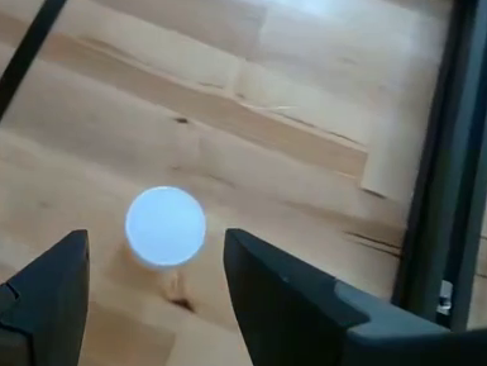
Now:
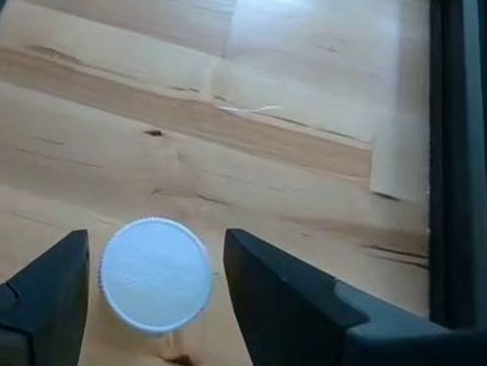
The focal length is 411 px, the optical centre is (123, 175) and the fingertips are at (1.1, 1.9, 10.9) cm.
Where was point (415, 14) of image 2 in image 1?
[431, 32]
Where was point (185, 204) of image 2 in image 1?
[198, 181]
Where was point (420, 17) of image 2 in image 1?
[435, 35]
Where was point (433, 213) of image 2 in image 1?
[412, 213]
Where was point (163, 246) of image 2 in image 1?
[171, 207]
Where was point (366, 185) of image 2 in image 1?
[357, 182]
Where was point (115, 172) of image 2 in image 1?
[145, 150]
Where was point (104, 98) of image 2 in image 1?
[142, 87]
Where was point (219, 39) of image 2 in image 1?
[247, 44]
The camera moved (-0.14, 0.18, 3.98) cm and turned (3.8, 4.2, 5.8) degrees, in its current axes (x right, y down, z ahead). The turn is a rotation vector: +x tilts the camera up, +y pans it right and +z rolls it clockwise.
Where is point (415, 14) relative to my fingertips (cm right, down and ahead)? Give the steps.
In image 1: (431, 32)
Lens distortion: small
Corrected for the turn = (431, 32) rotated by (-3.8, -4.2, -5.8) degrees = (367, 41)
Disparity in x = 367 − 415 = -48 px
Pixels from centre = 367 − 123 = 244 px
Depth = (focal length × move right − pixels from centre × move ahead) ÷ disparity = (411 × (-0.14) − 244 × 3.98) ÷ (-48) = (-57.54 − 971.12) ÷ (-48) = -1028.66 ÷ (-48) = 21.4 cm
Right of the camera ≈ 15.4 cm
Down from the camera ≈ -8.5 cm
Offset = (right, down, depth) − fingertips = (15.4, -8.5, 21.4) − (1.1, 1.9, 10.9) = (14.3, -10.4, 10.5) cm
Is that point where the fingertips would close? no
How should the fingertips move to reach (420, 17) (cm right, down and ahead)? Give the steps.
In image 1: (435, 35)
Lens distortion: small
Corrected for the turn = (435, 35) rotated by (-3.8, -4.2, -5.8) degrees = (371, 44)
Disparity in x = 371 − 420 = -49 px
Pixels from centre = 371 − 123 = 248 px
Depth = (focal length × move right − pixels from centre × move ahead) ÷ disparity = (411 × (-0.14) − 248 × 3.98) ÷ (-49) = (-57.54 − 987.04) ÷ (-49) = -1044.58 ÷ (-49) = 21.3 cm
Right of the camera ≈ 15.6 cm
Down from the camera ≈ -8.3 cm
Offset = (right, down, depth) − fingertips = (15.6, -8.3, 21.3) − (1.1, 1.9, 10.9) = (14.5, -10.2, 10.4) cm
Is that point where the fingertips would close? no
